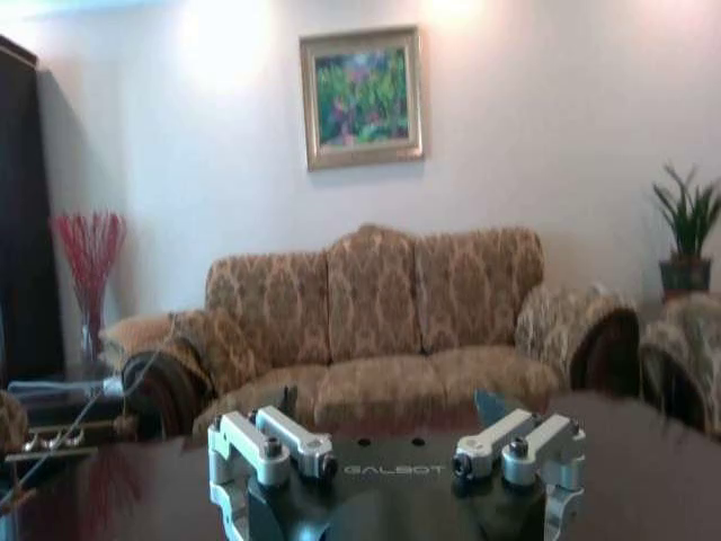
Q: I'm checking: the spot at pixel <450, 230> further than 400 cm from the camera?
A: No.
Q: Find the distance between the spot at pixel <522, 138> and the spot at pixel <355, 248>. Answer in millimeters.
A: About 1231 mm, straight-line.
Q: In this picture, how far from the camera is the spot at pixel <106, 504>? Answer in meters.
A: 0.821 m from the camera.
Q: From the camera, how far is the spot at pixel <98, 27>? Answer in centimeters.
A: Maybe 238.3 cm.
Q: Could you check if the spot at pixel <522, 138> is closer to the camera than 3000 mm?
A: Yes.
